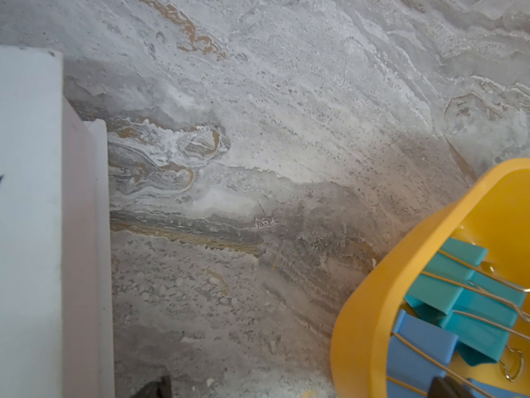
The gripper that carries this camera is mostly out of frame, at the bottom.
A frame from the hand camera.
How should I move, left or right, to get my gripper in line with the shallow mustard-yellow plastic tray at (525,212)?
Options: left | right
right
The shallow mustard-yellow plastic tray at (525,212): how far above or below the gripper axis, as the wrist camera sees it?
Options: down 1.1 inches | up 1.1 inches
up 1.1 inches
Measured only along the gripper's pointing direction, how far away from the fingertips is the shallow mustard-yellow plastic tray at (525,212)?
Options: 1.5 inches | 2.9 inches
2.9 inches
